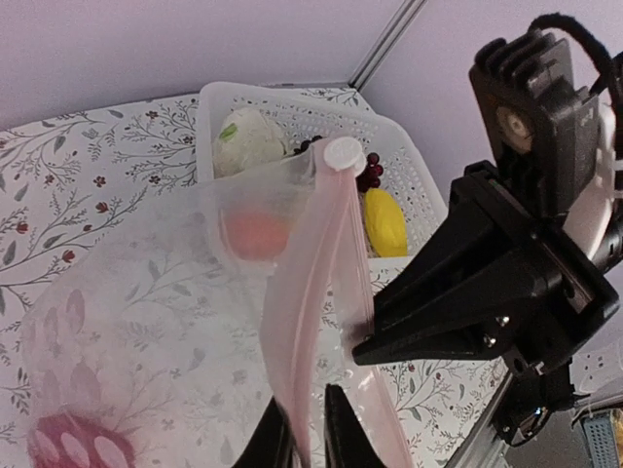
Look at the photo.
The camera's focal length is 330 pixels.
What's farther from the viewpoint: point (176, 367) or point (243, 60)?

Point (243, 60)

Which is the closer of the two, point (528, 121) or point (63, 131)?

Point (528, 121)

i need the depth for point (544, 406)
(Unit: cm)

Approximately 42.3 cm

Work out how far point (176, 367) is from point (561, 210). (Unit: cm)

Approximately 34.3 cm

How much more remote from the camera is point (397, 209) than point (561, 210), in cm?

Approximately 40.3 cm

